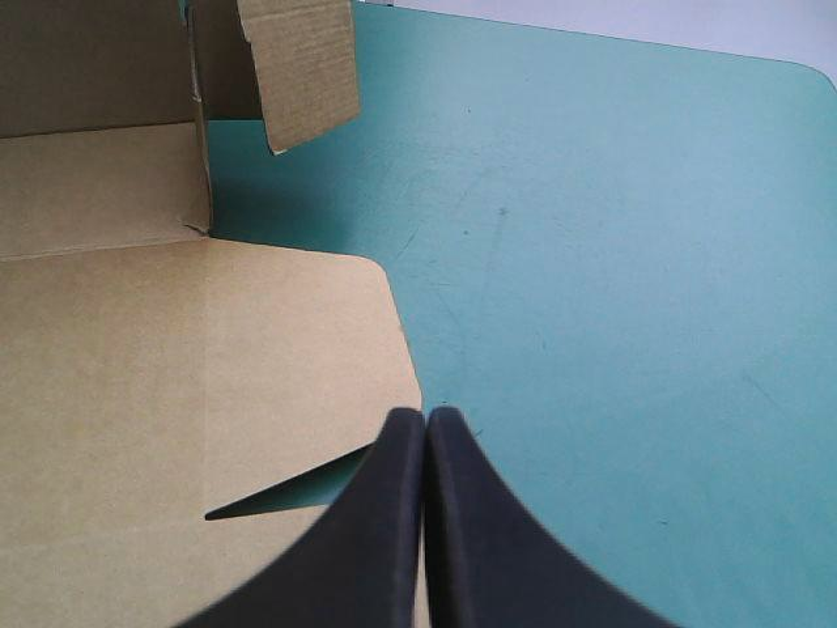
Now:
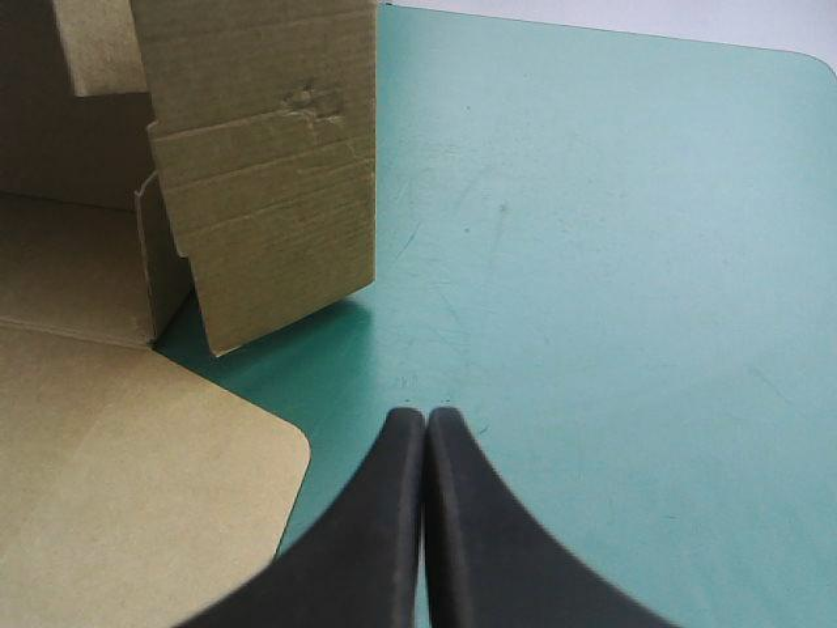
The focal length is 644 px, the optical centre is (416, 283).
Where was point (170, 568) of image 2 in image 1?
[169, 563]
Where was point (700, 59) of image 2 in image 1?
[699, 67]
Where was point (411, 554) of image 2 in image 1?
on the gripper
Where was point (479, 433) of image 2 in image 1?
[478, 434]
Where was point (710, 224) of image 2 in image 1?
[706, 231]
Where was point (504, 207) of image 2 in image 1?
[503, 210]
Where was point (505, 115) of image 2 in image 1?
[505, 119]
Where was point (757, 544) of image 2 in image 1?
[748, 549]
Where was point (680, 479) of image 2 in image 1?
[673, 483]
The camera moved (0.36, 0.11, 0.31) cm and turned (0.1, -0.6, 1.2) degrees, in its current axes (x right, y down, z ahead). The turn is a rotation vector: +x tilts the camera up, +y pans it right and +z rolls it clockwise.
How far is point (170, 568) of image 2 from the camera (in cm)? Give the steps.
Same point in image 1: (169, 563)
Lens distortion: small
With the camera's turn undone = (169, 563) rotated by (-0.1, 0.6, -1.2) degrees = (182, 568)
Shift in x = 182 - 170 = 12 px
Pixels from centre = 182 - 416 = -234 px
Depth = (focal length · move right - pixels from centre · move ahead) / shift = (644 · 0.36 - (-234) · 0.31) / 12 = (231.84 - (-72.54)) / 12 = 304.38 / 12 = 25.4 cm
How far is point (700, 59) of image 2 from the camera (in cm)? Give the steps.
Same point in image 1: (699, 67)
Lens distortion: small
With the camera's turn undone = (699, 67) rotated by (-0.1, 0.6, -1.2) degrees = (702, 61)
Shift in x = 702 - 700 = 2 px, too small to triangulate
Depth by eye ≈ 65.0 cm
